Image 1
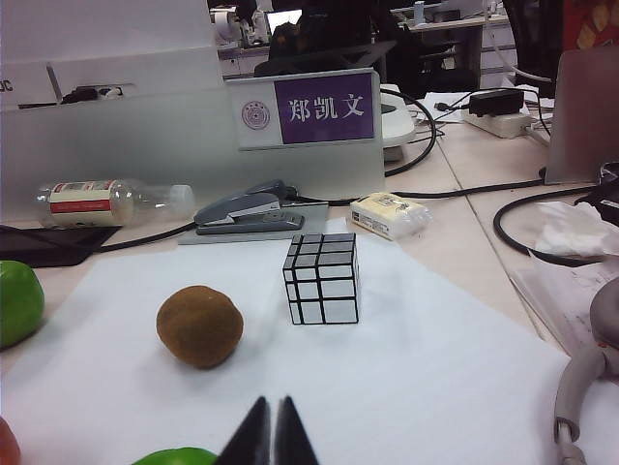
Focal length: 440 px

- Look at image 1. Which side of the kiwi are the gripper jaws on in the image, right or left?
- right
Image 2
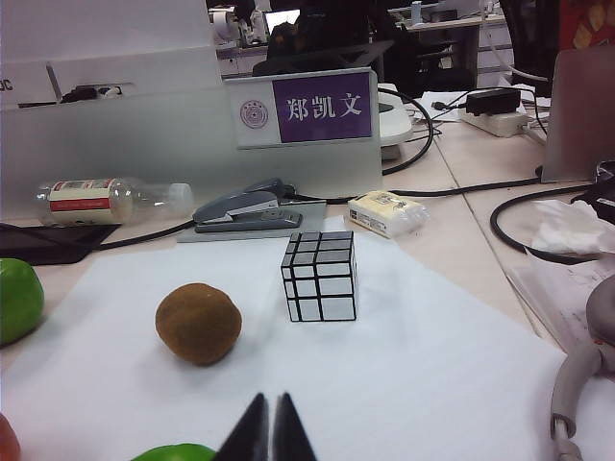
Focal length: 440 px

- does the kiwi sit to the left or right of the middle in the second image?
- left
